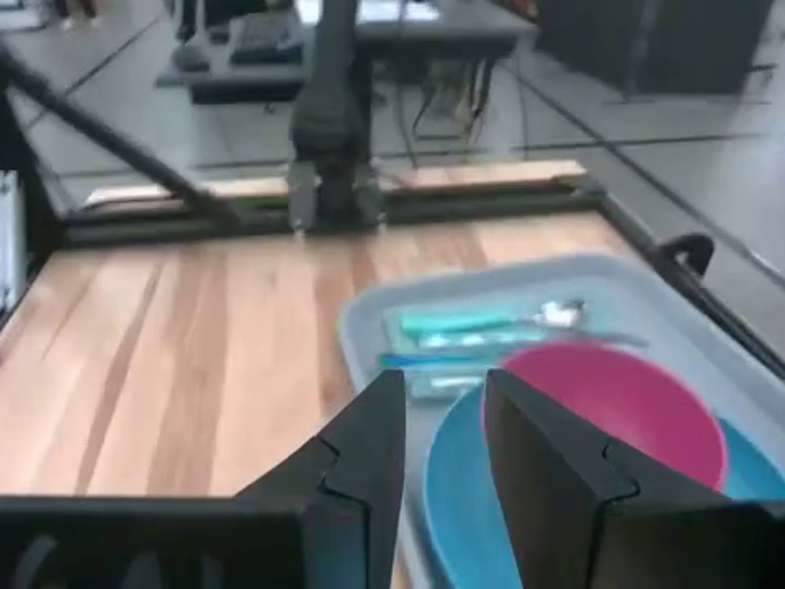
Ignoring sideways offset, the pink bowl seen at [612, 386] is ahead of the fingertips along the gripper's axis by 25.6 centimetres.
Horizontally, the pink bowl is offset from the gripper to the right.
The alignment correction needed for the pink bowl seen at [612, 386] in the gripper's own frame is 15.3 centimetres to the right and 14.7 centimetres down.
